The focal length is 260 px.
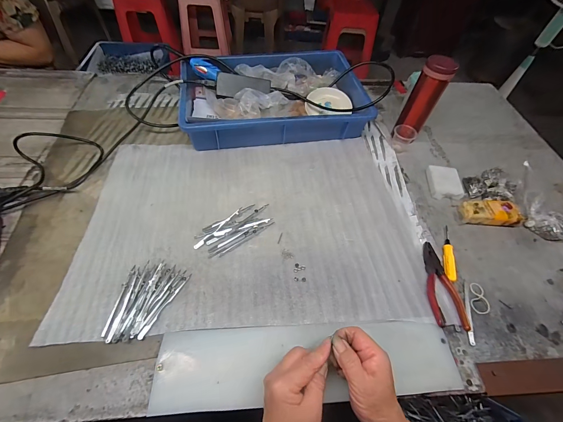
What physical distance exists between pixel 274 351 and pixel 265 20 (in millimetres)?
1822

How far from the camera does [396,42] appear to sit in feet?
6.64

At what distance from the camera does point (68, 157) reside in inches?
21.37

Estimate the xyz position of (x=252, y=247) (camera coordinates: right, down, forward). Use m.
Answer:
(-0.050, 0.065, 0.459)

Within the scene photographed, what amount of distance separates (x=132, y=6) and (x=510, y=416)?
2.37m

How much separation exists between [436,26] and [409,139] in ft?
6.28

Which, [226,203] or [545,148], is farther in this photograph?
[545,148]

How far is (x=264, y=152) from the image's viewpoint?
590mm

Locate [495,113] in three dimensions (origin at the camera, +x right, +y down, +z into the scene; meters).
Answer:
(0.582, -0.264, 0.713)

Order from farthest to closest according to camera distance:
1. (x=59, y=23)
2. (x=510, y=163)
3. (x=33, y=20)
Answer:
1. (x=59, y=23)
2. (x=33, y=20)
3. (x=510, y=163)

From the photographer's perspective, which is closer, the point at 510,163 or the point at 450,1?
the point at 510,163

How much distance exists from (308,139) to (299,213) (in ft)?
0.66

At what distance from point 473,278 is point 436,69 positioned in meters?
0.40

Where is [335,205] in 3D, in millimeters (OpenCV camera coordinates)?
(108, -10, 521)

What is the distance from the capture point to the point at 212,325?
0.38 m

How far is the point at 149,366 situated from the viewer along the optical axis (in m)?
0.35

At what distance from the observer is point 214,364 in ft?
1.14

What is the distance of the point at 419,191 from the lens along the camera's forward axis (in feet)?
1.84

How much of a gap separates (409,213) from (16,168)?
78.3cm

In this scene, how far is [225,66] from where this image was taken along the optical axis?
0.66m

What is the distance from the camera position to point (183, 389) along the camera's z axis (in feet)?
1.07

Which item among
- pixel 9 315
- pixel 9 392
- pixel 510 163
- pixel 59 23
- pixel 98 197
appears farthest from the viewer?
pixel 59 23

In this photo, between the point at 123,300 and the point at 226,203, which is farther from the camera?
the point at 226,203
